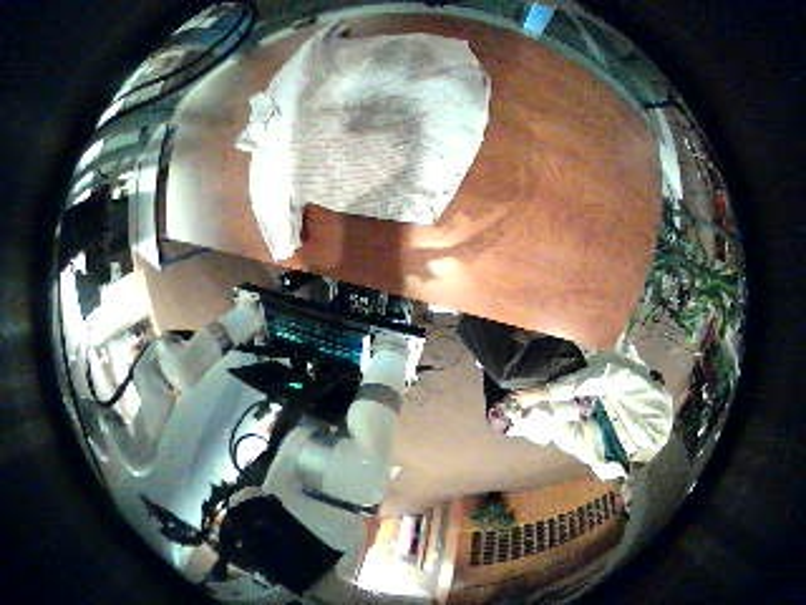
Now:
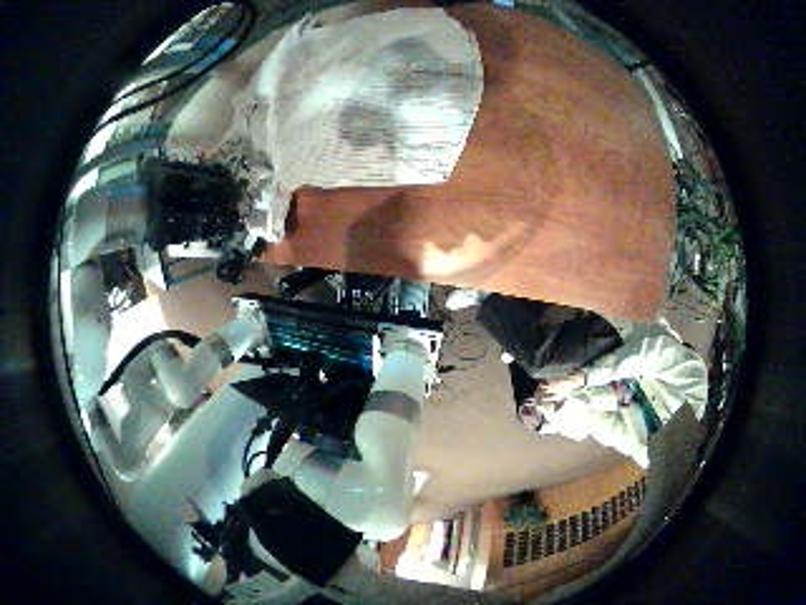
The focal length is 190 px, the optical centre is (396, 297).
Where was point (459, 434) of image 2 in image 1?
[432, 430]
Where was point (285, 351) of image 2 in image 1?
[280, 342]
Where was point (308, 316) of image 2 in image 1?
[307, 313]
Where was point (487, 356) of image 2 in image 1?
[462, 359]
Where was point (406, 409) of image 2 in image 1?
[392, 401]
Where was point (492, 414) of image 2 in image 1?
[463, 414]
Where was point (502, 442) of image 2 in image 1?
[472, 441]
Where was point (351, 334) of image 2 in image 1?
[346, 332]
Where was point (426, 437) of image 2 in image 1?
[402, 430]
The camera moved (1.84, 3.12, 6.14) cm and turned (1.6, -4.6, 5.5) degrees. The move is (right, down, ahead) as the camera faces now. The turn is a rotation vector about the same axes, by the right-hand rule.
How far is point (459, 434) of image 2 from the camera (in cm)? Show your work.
In image 1: (432, 430)
Lens distortion: too large to triangulate
Depth by eye ~ 156.6 cm
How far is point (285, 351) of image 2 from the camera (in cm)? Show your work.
In image 1: (280, 342)
Lens distortion: too large to triangulate
Depth by eye ~ 49.6 cm
